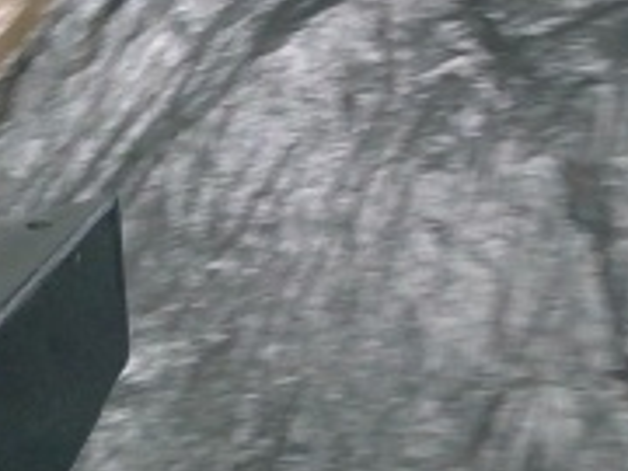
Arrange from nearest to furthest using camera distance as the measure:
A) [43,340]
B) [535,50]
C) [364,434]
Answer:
[43,340], [364,434], [535,50]

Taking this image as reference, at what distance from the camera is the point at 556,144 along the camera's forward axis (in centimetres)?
15.3

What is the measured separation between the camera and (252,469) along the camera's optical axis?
12.8 cm

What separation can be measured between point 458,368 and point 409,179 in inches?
1.53

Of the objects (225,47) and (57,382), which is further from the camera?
(225,47)

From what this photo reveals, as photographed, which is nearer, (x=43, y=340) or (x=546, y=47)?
(x=43, y=340)

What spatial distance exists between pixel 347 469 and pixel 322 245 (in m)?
0.041

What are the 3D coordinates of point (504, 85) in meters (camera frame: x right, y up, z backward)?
(0.041, 0.033, -0.160)

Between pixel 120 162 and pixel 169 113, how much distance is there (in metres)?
0.015

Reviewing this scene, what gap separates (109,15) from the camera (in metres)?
0.171

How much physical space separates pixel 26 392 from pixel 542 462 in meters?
0.087

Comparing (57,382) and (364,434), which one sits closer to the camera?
(57,382)

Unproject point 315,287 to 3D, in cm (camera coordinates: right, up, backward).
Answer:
(0.1, -0.9, -14.2)

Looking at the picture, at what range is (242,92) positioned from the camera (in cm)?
16.1

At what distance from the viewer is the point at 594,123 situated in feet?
0.509

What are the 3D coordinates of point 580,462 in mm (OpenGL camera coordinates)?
(44, -37, -125)

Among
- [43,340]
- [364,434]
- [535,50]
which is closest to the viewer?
[43,340]

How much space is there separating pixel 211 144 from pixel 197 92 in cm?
1.4

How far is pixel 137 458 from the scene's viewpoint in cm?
13.0

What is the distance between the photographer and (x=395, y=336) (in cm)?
13.7

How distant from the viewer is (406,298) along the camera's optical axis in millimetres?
140

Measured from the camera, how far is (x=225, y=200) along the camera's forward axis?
150mm
